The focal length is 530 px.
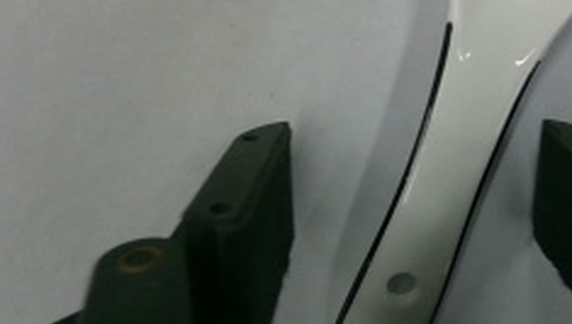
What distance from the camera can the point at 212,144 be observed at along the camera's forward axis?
0.12 metres

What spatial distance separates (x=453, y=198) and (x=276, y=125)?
1.57 inches

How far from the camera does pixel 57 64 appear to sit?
0.12 meters

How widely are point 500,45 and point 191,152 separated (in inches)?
2.71

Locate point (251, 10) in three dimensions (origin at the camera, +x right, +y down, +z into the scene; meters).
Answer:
(-0.007, -0.032, 0.113)

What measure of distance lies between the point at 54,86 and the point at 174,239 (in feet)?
0.22

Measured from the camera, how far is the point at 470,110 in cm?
10.6

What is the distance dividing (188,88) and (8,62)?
39 millimetres

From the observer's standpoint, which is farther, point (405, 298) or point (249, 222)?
point (405, 298)

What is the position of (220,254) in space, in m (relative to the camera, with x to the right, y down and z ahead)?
(-0.008, 0.011, 0.066)

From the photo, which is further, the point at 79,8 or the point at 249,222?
the point at 79,8

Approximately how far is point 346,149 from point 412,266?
1.11 inches

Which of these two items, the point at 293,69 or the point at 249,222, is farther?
the point at 293,69

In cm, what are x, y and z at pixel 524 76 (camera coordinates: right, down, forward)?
(4.9, -1.8, 10.3)

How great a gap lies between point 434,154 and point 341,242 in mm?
27

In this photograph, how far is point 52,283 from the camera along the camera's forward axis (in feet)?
0.40

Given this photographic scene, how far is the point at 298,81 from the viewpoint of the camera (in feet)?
0.37

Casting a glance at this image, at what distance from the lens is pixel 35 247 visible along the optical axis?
0.12 metres

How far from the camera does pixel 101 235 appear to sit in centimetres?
12.0

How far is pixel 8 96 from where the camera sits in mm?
122

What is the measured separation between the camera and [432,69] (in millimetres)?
107
